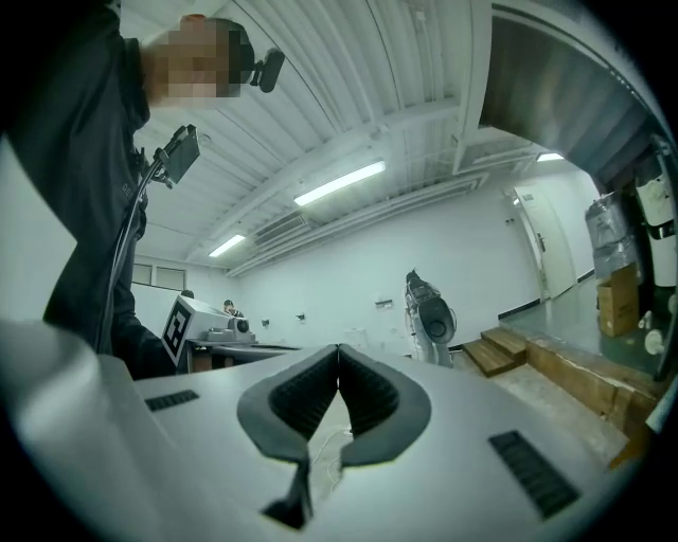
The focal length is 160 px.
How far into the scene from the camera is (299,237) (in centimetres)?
312.1

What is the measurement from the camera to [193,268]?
3258mm

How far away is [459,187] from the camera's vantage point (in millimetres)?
2203

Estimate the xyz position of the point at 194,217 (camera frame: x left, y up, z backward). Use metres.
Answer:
(2.445, 0.887, -2.123)

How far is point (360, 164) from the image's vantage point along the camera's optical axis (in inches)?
76.89

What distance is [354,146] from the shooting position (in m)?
1.49

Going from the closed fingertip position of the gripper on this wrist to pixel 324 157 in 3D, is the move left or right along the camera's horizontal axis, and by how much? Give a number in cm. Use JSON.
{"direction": "left", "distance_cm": 14.0}

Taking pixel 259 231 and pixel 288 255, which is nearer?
pixel 259 231

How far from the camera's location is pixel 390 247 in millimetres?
2739

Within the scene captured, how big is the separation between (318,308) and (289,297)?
0.78 meters

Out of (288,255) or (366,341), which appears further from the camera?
(288,255)

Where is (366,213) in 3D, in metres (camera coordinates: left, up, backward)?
(-0.478, 0.957, -2.622)

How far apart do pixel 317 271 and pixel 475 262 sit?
9.494 feet

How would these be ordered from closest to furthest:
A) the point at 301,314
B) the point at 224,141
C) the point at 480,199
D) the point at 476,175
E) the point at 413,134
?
the point at 224,141, the point at 413,134, the point at 476,175, the point at 480,199, the point at 301,314

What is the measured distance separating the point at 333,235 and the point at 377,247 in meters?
0.91

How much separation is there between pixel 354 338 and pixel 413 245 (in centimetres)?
183.7

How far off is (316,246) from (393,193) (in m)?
1.85

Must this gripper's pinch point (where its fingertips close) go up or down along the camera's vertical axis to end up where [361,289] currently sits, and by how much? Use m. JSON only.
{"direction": "down", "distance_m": 0.311}

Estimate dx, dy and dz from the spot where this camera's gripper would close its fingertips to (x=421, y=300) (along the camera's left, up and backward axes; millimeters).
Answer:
(-889, -273, -1468)

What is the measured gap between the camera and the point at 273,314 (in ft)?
12.04

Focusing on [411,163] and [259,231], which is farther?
[259,231]

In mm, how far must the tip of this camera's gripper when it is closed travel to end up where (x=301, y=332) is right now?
3538

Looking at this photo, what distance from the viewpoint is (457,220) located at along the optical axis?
229.4 cm

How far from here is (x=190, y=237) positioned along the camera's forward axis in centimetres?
258.8

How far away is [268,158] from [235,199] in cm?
92.2

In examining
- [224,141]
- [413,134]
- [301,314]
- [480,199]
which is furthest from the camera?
[301,314]

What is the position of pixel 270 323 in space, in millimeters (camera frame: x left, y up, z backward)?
(1657, -1334, -3682)
